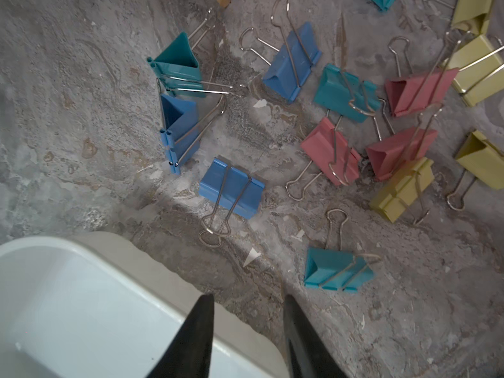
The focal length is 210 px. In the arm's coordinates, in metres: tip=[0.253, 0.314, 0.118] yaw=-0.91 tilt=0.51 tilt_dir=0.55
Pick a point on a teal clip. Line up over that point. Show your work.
Teal clip: pixel (336, 270)
Going straight down, the gripper lands at: (243, 247)
Error right in the picture ≈ 0.078 m
Error up in the picture ≈ -0.012 m
Picture right, in the arm's axes = (cos(yaw), sin(yaw)) = (cos(-0.91), sin(-0.91)) = (0.614, -0.790)
Picture up, in the arm's axes = (-sin(yaw), cos(yaw)) = (0.790, 0.614)
Move = error right * picture right + error up * picture up = 0.078 * (0.614, -0.790) + (-0.012) * (0.790, 0.614) = (0.038, -0.069) m
Goal = tip + move = (0.253, 0.314) + (0.038, -0.069) = (0.291, 0.245) m
Length of the move = sqrt(0.038^2 + (-0.069)^2) = 0.079 m
Lined up before moving (within 0.02 m)? 0.079 >= 0.02, so no
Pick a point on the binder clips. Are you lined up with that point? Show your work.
Binder clips: pixel (231, 187)
Going straight down, the gripper lands at: (243, 247)
Error right in the picture ≈ -0.011 m
Error up in the picture ≈ 0.051 m
Picture right, in the arm's axes = (cos(yaw), sin(yaw)) = (cos(-0.91), sin(-0.91)) = (0.614, -0.790)
Picture up, in the arm's axes = (-sin(yaw), cos(yaw)) = (0.790, 0.614)
Move = error right * picture right + error up * picture up = -0.011 * (0.614, -0.790) + 0.051 * (0.790, 0.614) = (0.034, 0.040) m
Goal = tip + move = (0.253, 0.314) + (0.034, 0.040) = (0.287, 0.354) m
Length of the move = sqrt(0.034^2 + 0.040^2) = 0.052 m
Lined up (within 0.02 m)? 0.052 >= 0.02, so no
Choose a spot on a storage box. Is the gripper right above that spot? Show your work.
Storage box: pixel (53, 309)
Going straight down, the gripper lands at: (243, 247)
Error right in the picture ≈ -0.160 m
Error up in the picture ≈ -0.044 m
Picture right, in the arm's axes = (cos(yaw), sin(yaw)) = (cos(-0.91), sin(-0.91)) = (0.614, -0.790)
Picture up, in the arm's axes = (-sin(yaw), cos(yaw)) = (0.790, 0.614)
Move = error right * picture right + error up * picture up = -0.160 * (0.614, -0.790) + (-0.044) * (0.790, 0.614) = (-0.133, 0.099) m
Goal = tip + move = (0.253, 0.314) + (-0.133, 0.099) = (0.120, 0.413) m
Length of the move = sqrt((-0.133)^2 + 0.099^2) = 0.166 m
Lined up (within 0.02 m)? 0.166 >= 0.02, so no
